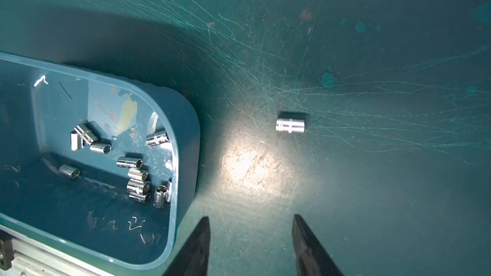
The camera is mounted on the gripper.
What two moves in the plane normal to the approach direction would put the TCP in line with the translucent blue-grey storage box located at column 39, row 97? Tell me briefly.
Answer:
Approximately 0.263 m to the left and 0.015 m up.
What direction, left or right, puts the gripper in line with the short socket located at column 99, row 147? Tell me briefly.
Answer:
Left!
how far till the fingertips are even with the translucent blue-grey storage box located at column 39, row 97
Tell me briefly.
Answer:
Approximately 0.160 m.
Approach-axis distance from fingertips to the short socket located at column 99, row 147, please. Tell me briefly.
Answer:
0.128 m forward.
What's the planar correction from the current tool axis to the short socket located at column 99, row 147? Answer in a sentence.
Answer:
Aligning the claw with the short socket located at column 99, row 147 in the gripper's frame takes 0.182 m to the left and 0.032 m down.
